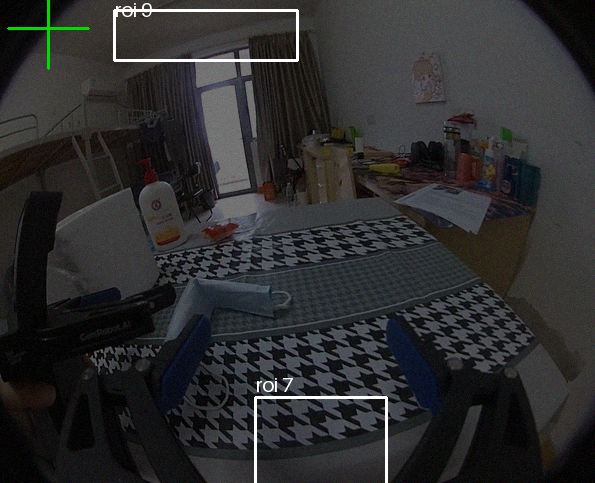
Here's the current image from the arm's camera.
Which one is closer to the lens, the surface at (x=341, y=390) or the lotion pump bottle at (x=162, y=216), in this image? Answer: The surface at (x=341, y=390)
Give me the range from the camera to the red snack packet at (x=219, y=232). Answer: 42.2 centimeters
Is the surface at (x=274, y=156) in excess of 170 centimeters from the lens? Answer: Yes
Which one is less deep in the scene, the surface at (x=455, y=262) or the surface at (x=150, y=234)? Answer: The surface at (x=455, y=262)
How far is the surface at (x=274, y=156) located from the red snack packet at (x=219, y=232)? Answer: 323.6 centimeters
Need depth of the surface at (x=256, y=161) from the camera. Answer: 355.1 centimeters
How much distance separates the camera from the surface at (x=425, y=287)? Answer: 25.2 centimeters
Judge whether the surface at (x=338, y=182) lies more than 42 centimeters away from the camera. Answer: Yes
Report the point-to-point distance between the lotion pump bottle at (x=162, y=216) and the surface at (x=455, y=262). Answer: 53.4 centimeters
